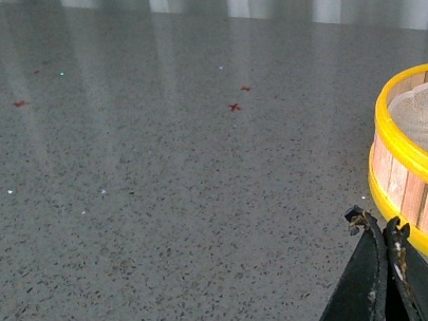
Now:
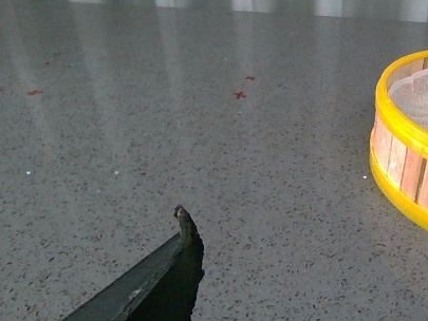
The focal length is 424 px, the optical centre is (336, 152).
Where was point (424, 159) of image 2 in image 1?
[426, 184]
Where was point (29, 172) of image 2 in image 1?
[11, 191]
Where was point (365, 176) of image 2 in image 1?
[363, 197]
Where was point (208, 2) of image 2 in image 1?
[204, 8]
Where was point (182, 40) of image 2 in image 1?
[176, 48]
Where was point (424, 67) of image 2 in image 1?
[425, 80]
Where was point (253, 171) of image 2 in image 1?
[246, 191]
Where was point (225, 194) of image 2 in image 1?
[217, 216]
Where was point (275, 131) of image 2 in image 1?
[270, 146]
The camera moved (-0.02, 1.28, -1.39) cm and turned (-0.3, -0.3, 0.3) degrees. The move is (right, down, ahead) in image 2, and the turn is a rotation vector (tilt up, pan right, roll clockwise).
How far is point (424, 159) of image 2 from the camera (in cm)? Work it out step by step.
In image 1: (426, 184)
Lens distortion: small
Corrected for the turn = (426, 184) rotated by (0.3, 0.3, -0.3) degrees = (428, 181)
Parallax in y = 181 − 159 = 22 px
Pixels from centre = 181 − 152 = 29 px
Depth = (focal length × move down − pixels from centre × move ahead) ÷ parallax = (424 × 1.28 − 29 × (-1.39)) ÷ 22 = (542.72 − (-40.31)) ÷ 22 = 583.03 ÷ 22 = 26.5 cm
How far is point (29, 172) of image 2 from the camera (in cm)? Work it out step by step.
In image 1: (11, 191)
Lens distortion: too large to triangulate
Depth by eye ≈ 31.8 cm
